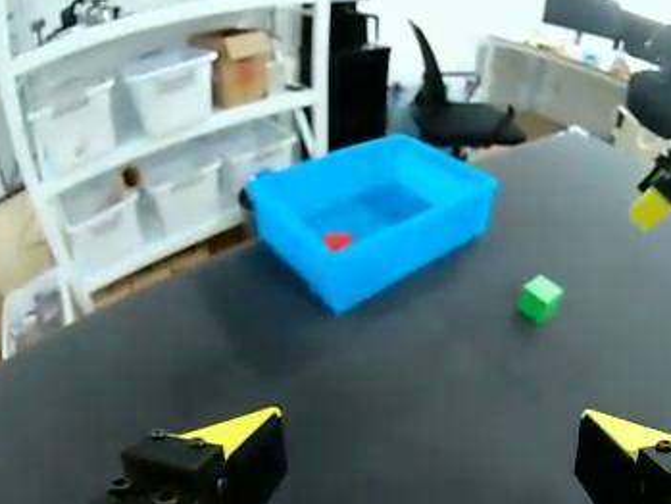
Is point column 258, row 95 farther from the camera than point column 566, row 327, or is it the other way around?
=> point column 258, row 95
Would you say point column 339, row 218 is behind point column 537, row 41, depth-wise, from the camera's view?
=> no
In three-dimensional space, how far apart are point column 339, row 218 and point column 264, row 68?
=> about 1.10 metres
is point column 543, row 114 more distant from the lens than point column 264, row 68
=> yes
please estimate depth for point column 248, row 58
=> about 1.29 metres
